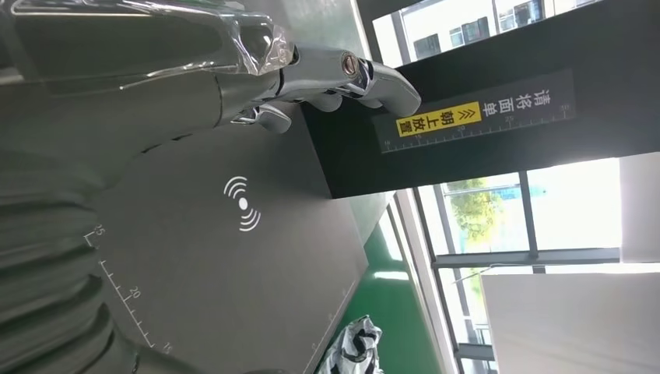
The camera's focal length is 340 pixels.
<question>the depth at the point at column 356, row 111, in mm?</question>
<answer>395 millimeters.</answer>
